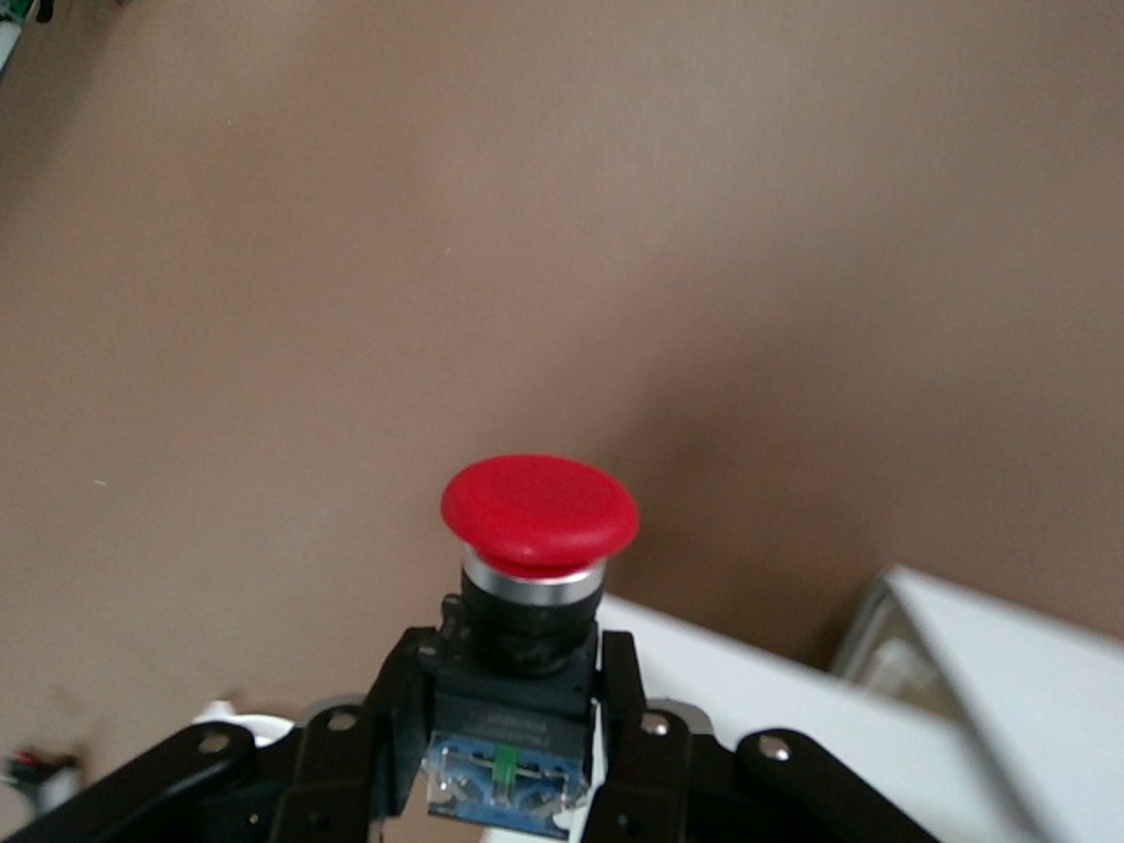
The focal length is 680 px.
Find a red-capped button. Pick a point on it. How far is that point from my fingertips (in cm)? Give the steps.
Where the fingertips would meet: at (521, 671), depth ≈ 16.4 cm
Red-capped button: at (540, 517), depth ≈ 12.4 cm
Forward = object depth − fingertip depth = 12.4 − 16.4 = -4.0 cm
Right of the fingertips ≈ 0.6 cm
Down from the fingertips ≈ -4.3 cm
Distance = √(forward² + right² + down²) = √((-4.0)² + 0.6² + (-4.3)²) = 5.9 cm
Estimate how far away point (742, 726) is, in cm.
26.2
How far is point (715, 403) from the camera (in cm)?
41.7
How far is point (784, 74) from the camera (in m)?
0.360
